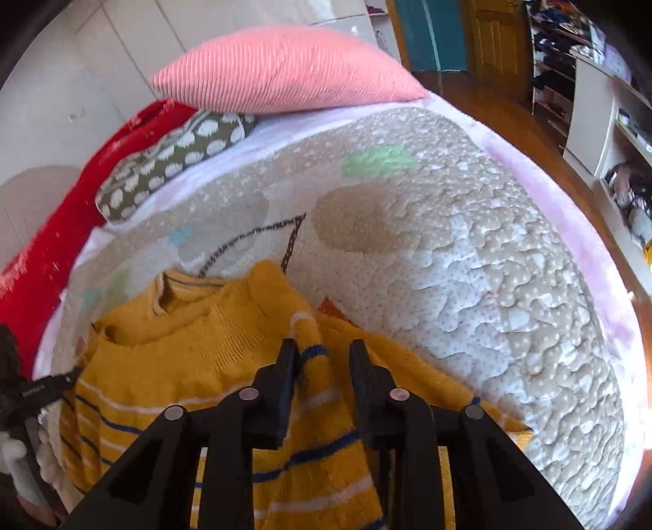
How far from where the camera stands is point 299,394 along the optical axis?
0.113 m

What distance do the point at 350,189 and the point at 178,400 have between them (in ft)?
0.735

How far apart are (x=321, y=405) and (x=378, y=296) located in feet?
0.268

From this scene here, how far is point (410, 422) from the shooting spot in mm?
62

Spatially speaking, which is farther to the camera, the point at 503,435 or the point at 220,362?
the point at 220,362

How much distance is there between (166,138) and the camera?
439 mm

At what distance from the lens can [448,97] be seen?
138.1cm

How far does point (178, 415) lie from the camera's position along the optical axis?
0.062 metres

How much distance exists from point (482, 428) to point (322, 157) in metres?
0.294

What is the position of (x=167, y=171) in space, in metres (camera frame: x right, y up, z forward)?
(-0.312, 0.221, 0.403)

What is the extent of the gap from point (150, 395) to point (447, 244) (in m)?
0.247

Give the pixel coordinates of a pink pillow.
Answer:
(285, 73)

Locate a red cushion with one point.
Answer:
(53,241)

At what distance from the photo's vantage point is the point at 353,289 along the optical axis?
0.169 m

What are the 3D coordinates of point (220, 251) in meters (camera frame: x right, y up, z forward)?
(-0.102, 0.029, 0.237)

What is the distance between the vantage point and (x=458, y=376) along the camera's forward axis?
11.9 cm

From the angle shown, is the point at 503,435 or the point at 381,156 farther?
the point at 381,156

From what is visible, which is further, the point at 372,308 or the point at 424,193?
the point at 424,193

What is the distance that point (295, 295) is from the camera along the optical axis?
0.484 ft
